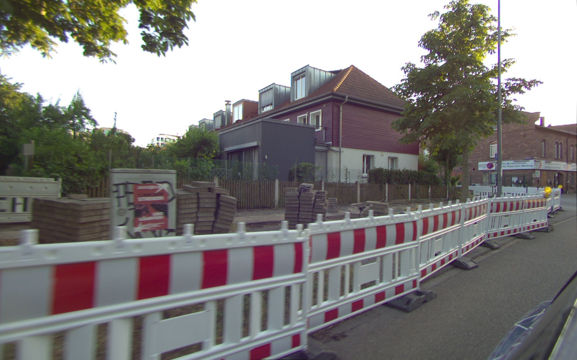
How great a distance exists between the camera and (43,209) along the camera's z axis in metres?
4.40

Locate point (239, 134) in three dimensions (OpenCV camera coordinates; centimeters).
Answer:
(-258, -233, 1712)

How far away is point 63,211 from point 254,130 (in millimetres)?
11913

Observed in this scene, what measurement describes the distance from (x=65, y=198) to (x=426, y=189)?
64.4 ft

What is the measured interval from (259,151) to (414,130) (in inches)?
283

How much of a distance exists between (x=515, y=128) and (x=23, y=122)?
4668 centimetres

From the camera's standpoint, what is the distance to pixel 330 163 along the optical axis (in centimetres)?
1745

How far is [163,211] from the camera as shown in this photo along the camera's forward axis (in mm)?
4003

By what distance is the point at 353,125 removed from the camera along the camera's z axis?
1799cm

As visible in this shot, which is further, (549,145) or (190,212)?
(549,145)

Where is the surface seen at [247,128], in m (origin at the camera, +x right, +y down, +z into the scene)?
(-2.01, -2.51, 16.28)

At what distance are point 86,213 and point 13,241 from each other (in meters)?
1.76

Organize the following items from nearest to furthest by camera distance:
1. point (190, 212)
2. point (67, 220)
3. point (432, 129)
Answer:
1. point (67, 220)
2. point (190, 212)
3. point (432, 129)

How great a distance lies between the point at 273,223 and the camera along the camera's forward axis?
815cm

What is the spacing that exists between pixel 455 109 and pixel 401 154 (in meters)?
10.8

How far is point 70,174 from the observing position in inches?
299

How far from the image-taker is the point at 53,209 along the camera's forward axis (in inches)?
168

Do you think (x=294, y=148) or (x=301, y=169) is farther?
(x=294, y=148)

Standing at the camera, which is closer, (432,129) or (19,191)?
(19,191)

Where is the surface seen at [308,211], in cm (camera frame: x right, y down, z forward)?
(55, 76, 678)

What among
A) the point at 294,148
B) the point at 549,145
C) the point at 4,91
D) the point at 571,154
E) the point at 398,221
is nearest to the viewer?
the point at 398,221

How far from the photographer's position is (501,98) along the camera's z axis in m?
10.6

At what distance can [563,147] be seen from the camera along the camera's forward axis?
37.8m
